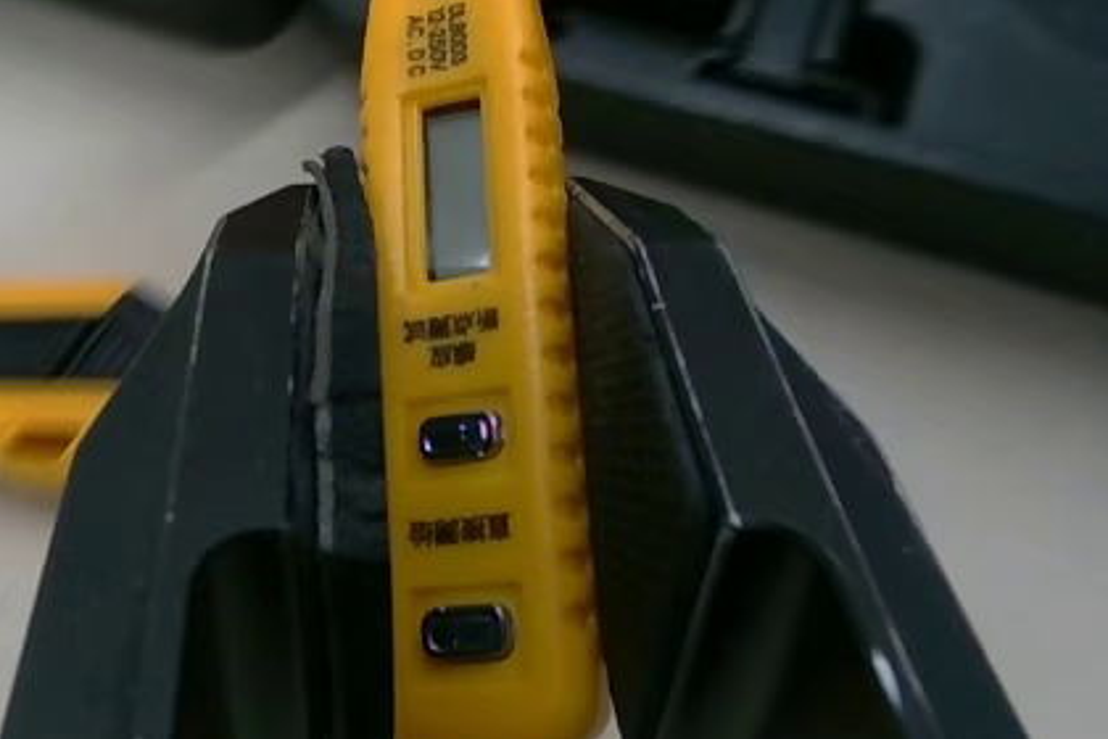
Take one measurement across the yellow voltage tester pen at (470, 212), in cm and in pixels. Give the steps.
True size ≈ 1.5 cm
Edges: (374, 219), (566, 206)
Size in pixels = sqrt((566 - 374)^2 + (219 - 206)^2) = 192 px
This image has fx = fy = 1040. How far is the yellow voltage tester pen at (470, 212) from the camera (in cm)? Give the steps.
Distance = focal length * true size / size in pixels = 1040 * 1.5 / 192 = 8.1 cm
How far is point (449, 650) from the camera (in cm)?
7.0
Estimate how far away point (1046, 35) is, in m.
0.15
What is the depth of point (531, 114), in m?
0.09
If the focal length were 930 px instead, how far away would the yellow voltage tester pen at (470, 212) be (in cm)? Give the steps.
Distance = focal length * true size / size in pixels = 930 * 1.5 / 192 = 7.3 cm
